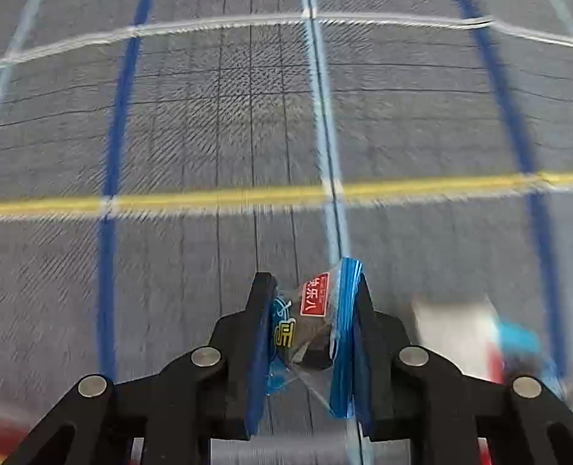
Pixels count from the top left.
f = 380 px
Q: distance from camera to point (259, 150)? I need it in centimeters. Format: JSON
A: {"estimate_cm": 17}
Q: I want to know how far the small blue snack packet at (314, 325) is from point (143, 62). I need it in centimeters. Format: JSON
A: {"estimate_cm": 17}
Q: Is the separation between the small blue snack packet at (314, 325) and the camera under 20 centimetres? Format: JSON
A: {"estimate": true}
Q: Along the viewing direction, how far away is point (318, 236)? I need it in centimeters. Format: JSON
A: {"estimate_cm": 16}
Q: What depth does the camera see point (186, 329) at? I need it in centimeters. Format: JSON
A: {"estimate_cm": 15}
Q: How far is point (453, 206) from point (241, 132)? I need it in centimeters. Format: JSON
A: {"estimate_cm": 11}
Q: What is the true 3D distance from point (186, 329) to point (259, 150)? I need it in centimeters. Format: JSON
A: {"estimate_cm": 9}
